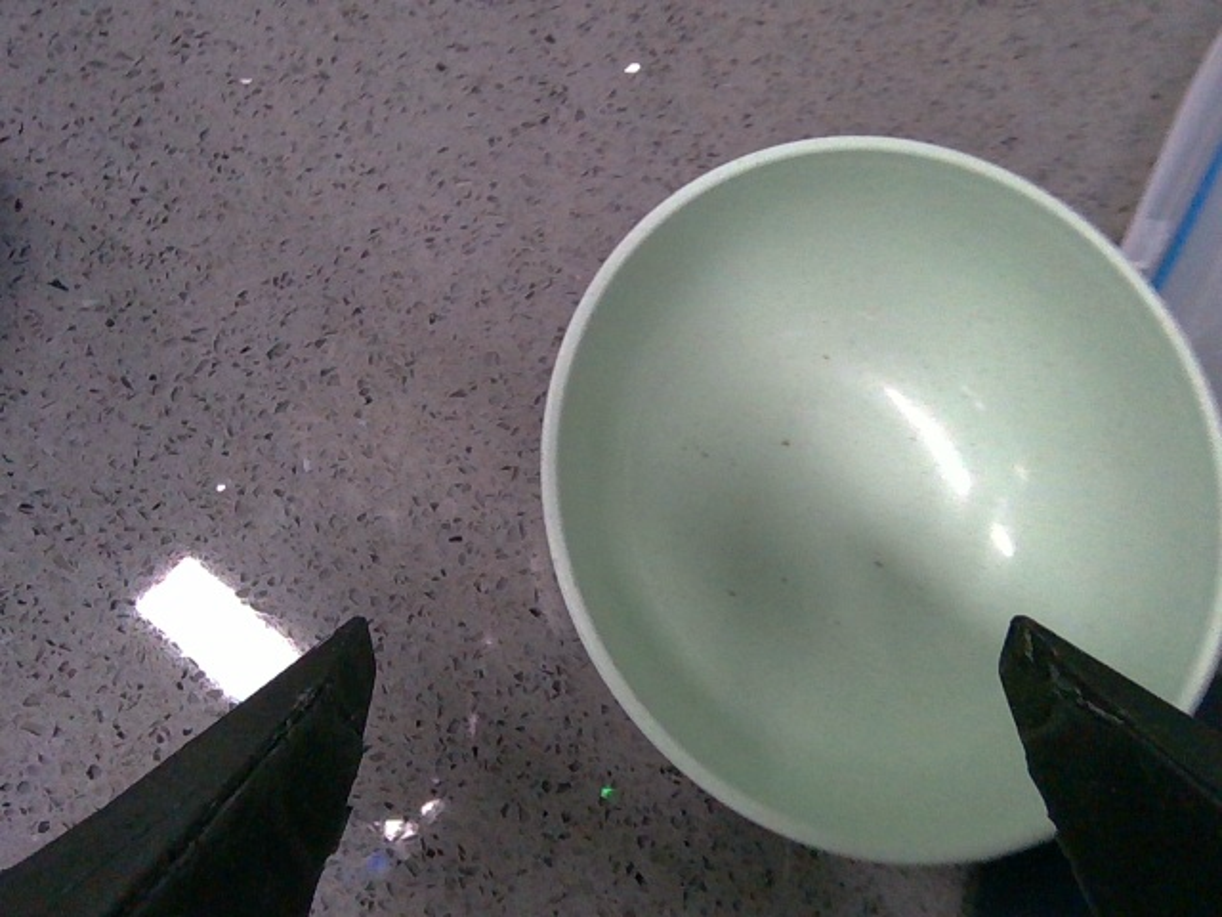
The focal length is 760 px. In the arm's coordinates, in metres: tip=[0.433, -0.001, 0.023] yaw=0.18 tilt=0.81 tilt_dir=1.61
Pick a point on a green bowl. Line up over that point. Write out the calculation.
Green bowl: at (875, 411)
Spot straight below the gripper: (635, 646)
Offset right in the picture: about 0.067 m
Offset up in the picture: about 0.060 m
Picture right, in the arm's axes = (cos(yaw), sin(yaw)) = (cos(0.18), sin(0.18)) = (0.984, 0.179)
Picture up, in the arm's axes = (-sin(yaw), cos(yaw)) = (-0.179, 0.984)
Move = offset right * picture right + offset up * picture up = 0.067 * (0.984, 0.179) + 0.060 * (-0.179, 0.984) = (0.055, 0.071) m
Target = tip + move = (0.433, -0.001) + (0.055, 0.071) = (0.488, 0.070) m
Length of the move = sqrt(0.055^2 + 0.071^2) = 0.090 m
Lined up to begin with (within 0.02 m)? 0.090 >= 0.02, so no
